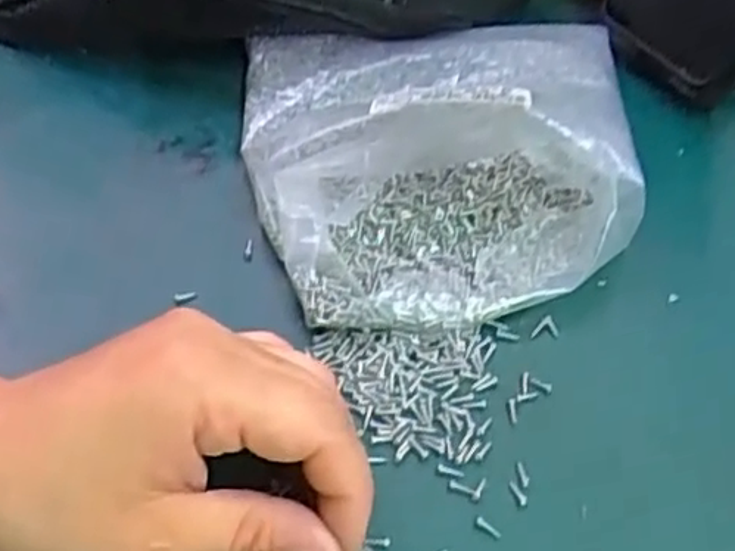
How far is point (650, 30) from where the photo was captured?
0.507m

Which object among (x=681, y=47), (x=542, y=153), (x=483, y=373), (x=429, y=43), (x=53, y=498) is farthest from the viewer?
(x=681, y=47)

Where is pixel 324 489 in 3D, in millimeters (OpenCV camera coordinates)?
(-11, 56, 237)

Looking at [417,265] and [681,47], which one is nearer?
[417,265]

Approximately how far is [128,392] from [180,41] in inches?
9.98

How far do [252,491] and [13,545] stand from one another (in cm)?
6.2

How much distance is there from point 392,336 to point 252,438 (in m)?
0.097

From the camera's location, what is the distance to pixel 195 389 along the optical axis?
22.3 cm

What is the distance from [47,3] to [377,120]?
0.203m

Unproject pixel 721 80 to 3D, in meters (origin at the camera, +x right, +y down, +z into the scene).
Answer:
(0.156, -0.086, 0.399)

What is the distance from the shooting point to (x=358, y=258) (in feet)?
1.104

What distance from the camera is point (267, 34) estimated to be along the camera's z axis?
0.406m

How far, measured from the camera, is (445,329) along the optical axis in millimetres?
321

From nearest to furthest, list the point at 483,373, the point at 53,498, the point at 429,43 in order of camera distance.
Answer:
the point at 53,498
the point at 483,373
the point at 429,43

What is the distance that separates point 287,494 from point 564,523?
9.2 centimetres

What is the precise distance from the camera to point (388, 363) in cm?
31.2

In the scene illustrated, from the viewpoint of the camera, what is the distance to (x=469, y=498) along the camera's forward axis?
284 millimetres

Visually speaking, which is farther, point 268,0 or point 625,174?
point 268,0

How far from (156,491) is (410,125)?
17.1 cm

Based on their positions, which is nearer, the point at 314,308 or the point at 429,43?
the point at 314,308

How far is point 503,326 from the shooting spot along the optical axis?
326mm

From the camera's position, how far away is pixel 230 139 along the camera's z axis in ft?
1.285

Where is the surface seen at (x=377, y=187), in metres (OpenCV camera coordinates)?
(0.004, -0.035, 0.361)
